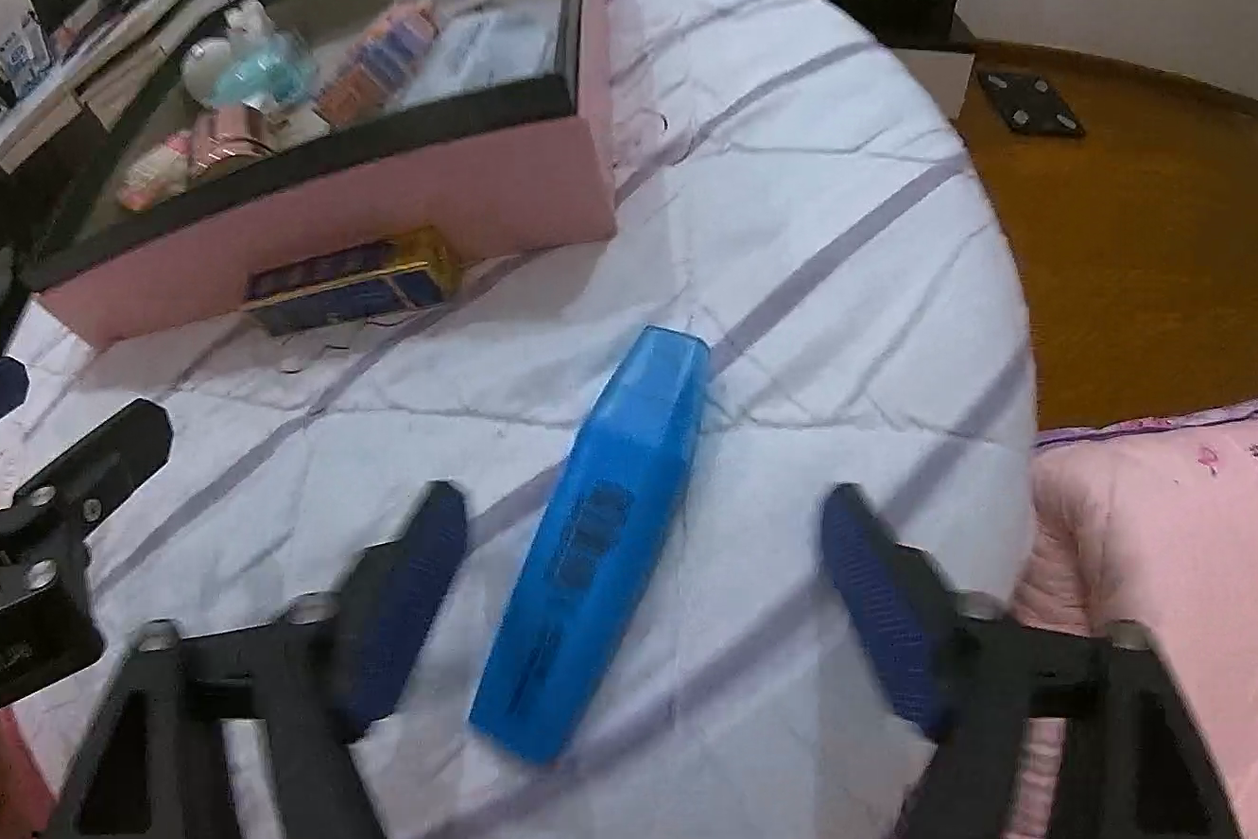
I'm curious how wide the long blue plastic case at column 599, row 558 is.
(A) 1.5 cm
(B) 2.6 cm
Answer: (B) 2.6 cm
